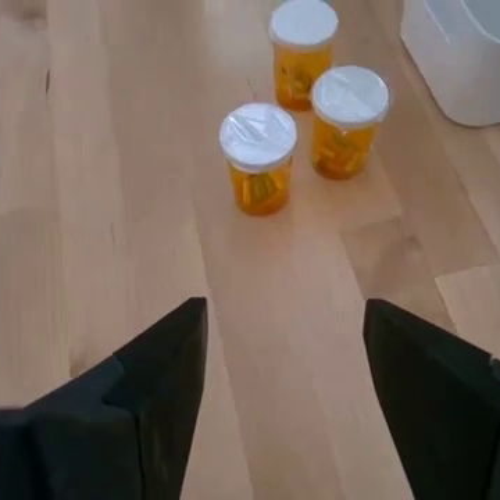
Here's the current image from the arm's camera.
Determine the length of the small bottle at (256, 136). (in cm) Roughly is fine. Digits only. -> 7
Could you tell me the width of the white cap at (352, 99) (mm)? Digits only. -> 45
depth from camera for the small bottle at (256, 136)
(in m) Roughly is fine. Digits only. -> 0.26
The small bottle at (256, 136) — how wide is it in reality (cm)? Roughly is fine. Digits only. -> 4
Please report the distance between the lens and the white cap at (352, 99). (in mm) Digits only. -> 264
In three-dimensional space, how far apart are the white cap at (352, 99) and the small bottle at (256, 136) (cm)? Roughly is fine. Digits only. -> 6
